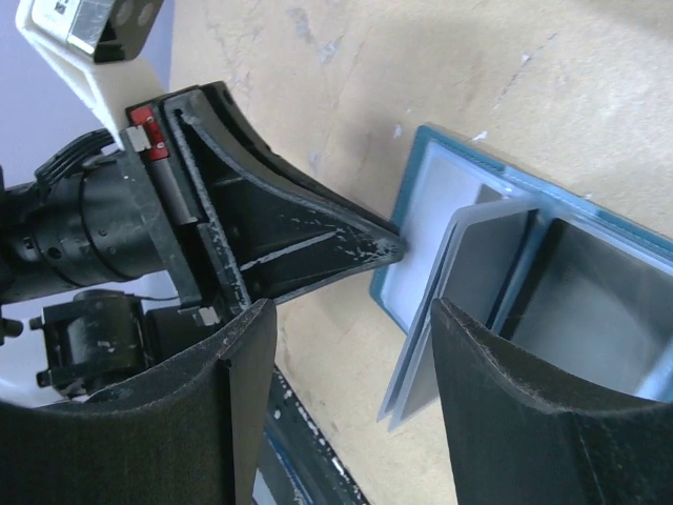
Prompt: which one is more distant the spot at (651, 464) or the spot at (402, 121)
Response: The spot at (402, 121) is further.

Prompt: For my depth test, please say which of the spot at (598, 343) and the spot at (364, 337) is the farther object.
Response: The spot at (364, 337) is further away.

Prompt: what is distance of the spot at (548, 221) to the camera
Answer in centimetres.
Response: It's about 17.8cm away.

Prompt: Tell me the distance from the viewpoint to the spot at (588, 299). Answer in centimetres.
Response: Roughly 16.7cm.

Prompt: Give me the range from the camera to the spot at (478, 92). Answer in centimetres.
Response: Roughly 20.2cm.

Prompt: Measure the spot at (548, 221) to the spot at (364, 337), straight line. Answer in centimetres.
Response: About 14.4cm, straight-line.

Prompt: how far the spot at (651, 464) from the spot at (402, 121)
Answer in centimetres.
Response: Best guess: 22.1cm.

